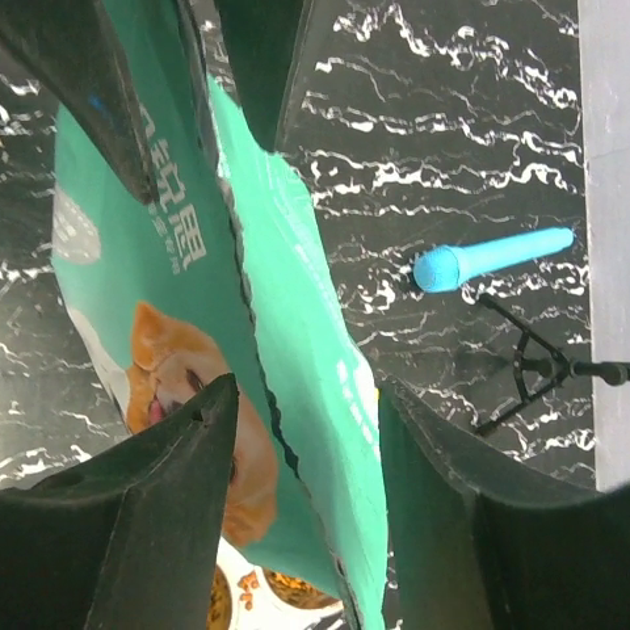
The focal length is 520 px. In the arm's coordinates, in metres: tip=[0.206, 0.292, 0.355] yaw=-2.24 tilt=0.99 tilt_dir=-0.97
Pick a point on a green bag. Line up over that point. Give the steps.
Green bag: at (193, 288)
Going straight down, the gripper lands at: (300, 387)
Offset right in the picture ≈ -0.025 m
Offset up in the picture ≈ 0.033 m
Picture right, in the arm's axes = (cos(yaw), sin(yaw)) = (cos(-2.24), sin(-2.24)) = (-0.620, -0.784)
Picture up, in the arm's axes = (-sin(yaw), cos(yaw)) = (0.784, -0.620)
Move = offset right × picture right + offset up × picture up = -0.025 × (-0.620, -0.784) + 0.033 × (0.784, -0.620) = (0.041, -0.001) m
Goal = tip + move = (0.206, 0.292) + (0.041, -0.001) = (0.247, 0.291) m
Length of the move = √(0.041² + (-0.001)²) = 0.041 m
Lined up to begin with (within 0.02 m)? 0.041 ≥ 0.02, so no
